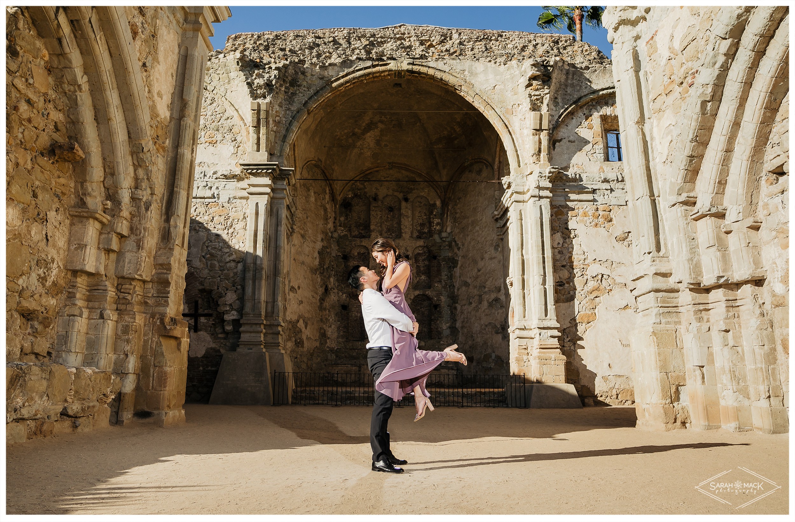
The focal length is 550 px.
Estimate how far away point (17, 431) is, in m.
4.406
